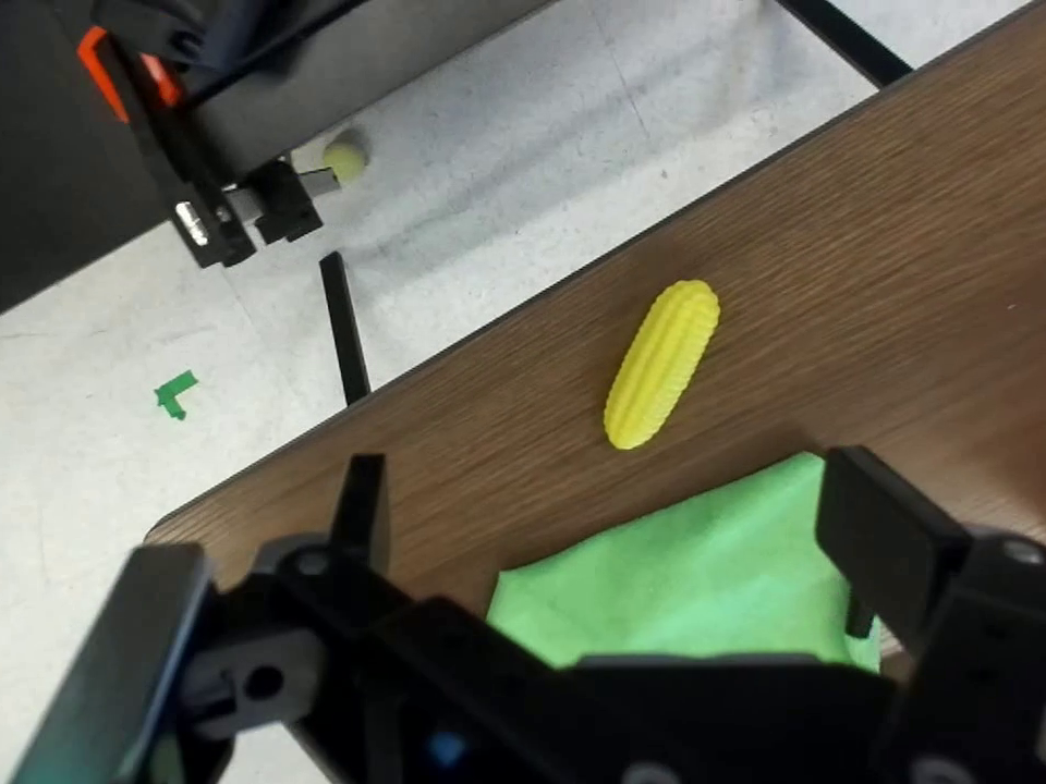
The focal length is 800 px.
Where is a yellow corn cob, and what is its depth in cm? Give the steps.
Pixel: (673, 333)
Edge pixels: (617, 447), (701, 281)
Span in pixels = √((701 − 617)² + (447 − 281)²) = 186 px
Physical span ≈ 9.9 cm
Distance from the camera = focal length × physical span / span in pixels = 800 × 9.9 / 186 = 42.6 cm
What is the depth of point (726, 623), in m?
0.444
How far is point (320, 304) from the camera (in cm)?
122.0
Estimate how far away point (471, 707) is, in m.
0.081
